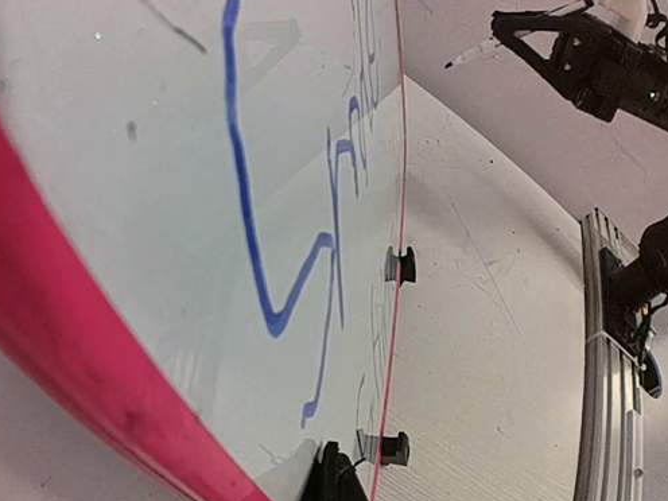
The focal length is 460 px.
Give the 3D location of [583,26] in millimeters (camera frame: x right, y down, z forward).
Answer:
(186, -161, 276)

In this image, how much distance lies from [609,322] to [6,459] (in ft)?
2.04

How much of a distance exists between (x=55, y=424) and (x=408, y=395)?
0.774 feet

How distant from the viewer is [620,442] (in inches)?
15.73

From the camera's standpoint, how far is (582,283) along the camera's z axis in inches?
22.71

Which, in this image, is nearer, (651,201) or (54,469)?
(54,469)

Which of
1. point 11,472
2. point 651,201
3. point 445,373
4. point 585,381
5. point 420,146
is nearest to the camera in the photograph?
point 11,472

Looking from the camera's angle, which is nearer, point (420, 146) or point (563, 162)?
point (420, 146)

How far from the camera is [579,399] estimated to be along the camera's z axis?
42.5cm

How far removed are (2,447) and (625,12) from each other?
47.9cm

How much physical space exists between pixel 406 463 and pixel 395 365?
78mm

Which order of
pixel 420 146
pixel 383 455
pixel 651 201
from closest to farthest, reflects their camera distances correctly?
pixel 383 455 → pixel 420 146 → pixel 651 201

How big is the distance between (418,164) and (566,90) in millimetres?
233

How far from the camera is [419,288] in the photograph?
0.40 metres

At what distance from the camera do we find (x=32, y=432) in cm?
18.7

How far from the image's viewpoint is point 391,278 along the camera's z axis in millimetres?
367

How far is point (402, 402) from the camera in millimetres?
316

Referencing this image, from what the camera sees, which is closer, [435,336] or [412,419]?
[412,419]

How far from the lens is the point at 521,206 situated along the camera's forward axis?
608mm

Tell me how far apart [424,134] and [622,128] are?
34.9 cm

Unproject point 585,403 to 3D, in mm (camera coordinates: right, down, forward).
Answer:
(273, 164, 428)

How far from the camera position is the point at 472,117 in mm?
717

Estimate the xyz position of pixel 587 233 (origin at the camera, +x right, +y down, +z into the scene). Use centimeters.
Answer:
(41.9, -2.5, 68.0)
